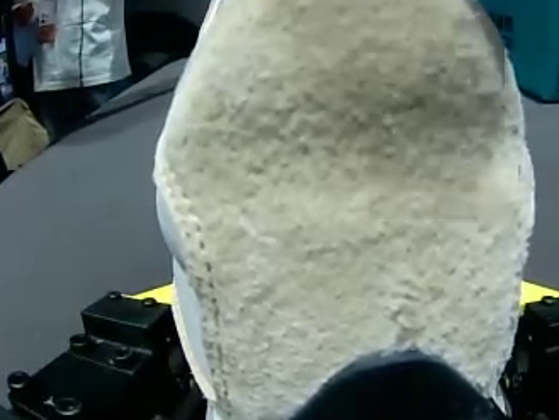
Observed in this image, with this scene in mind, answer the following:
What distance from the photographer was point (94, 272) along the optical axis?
188 mm

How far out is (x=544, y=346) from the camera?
60 mm

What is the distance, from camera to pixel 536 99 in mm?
321

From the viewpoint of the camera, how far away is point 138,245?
0.677 ft

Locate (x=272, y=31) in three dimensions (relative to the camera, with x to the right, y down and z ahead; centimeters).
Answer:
(-0.2, -2.4, 4.5)

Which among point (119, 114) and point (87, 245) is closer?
point (87, 245)

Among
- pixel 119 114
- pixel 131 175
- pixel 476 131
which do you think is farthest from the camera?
pixel 119 114

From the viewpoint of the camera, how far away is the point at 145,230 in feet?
0.721

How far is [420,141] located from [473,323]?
1.23 inches

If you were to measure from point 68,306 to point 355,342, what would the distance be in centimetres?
17.2

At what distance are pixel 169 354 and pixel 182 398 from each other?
1.3 centimetres

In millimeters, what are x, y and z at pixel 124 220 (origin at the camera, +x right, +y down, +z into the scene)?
(-106, 10, 232)

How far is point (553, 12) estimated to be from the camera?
0.826 ft

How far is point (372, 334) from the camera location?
0.167 ft

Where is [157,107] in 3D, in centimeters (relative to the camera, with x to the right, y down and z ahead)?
(-17.6, -13.5, 47.4)

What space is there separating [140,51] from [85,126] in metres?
2.342

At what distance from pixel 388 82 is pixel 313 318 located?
3.5cm

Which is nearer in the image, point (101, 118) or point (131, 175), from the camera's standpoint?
point (131, 175)

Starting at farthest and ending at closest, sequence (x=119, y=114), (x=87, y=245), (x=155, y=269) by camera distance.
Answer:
(x=119, y=114) > (x=87, y=245) > (x=155, y=269)

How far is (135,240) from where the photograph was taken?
0.211 meters

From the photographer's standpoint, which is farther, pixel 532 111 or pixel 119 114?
pixel 119 114

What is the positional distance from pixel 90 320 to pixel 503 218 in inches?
3.67

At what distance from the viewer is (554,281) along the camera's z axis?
126 mm
